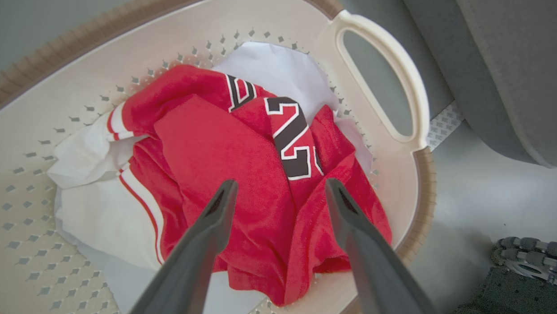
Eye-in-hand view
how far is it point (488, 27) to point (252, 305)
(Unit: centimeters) 39.7 centimeters.
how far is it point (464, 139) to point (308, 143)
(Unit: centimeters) 36.3 centimeters.
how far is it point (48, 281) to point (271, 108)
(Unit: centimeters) 21.7 centimeters.
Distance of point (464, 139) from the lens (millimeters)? 388 millimeters.
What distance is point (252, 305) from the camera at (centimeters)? 20.3 centimeters.
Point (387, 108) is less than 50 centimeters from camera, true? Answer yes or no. Yes.
